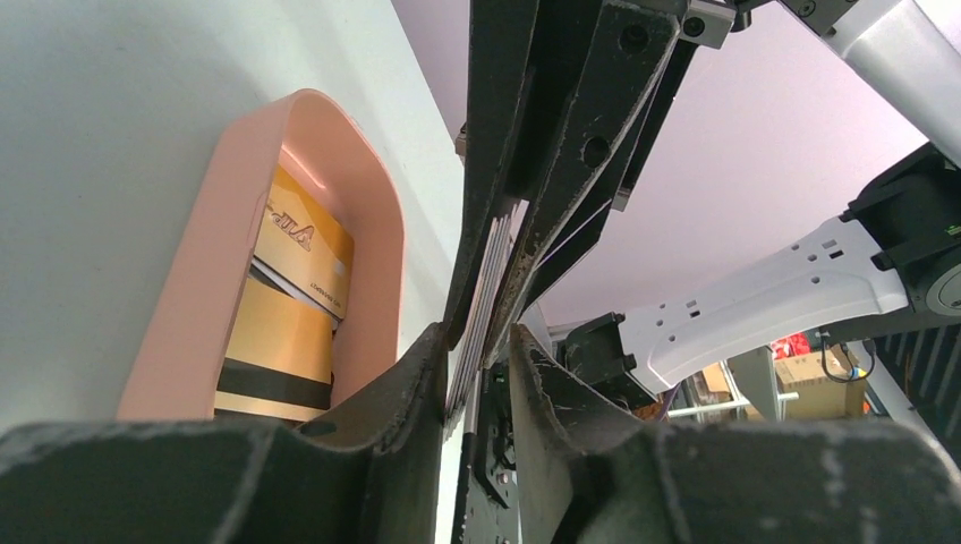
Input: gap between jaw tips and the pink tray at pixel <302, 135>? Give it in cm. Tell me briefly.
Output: 15.8 centimetres from the fingertips.
